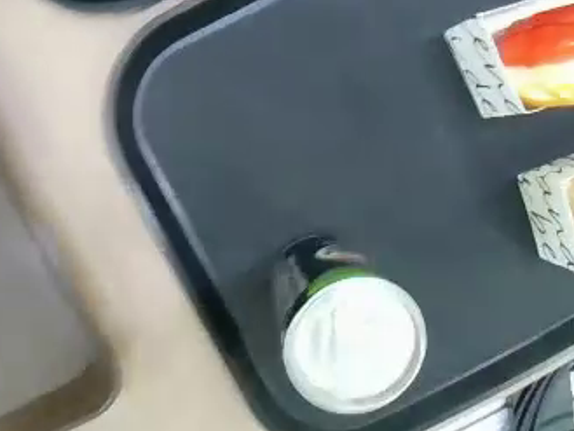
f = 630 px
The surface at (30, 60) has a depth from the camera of 31.8 centimeters.
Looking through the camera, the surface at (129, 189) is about 33.1 centimeters away.
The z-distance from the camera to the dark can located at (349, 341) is 22.4 centimeters.
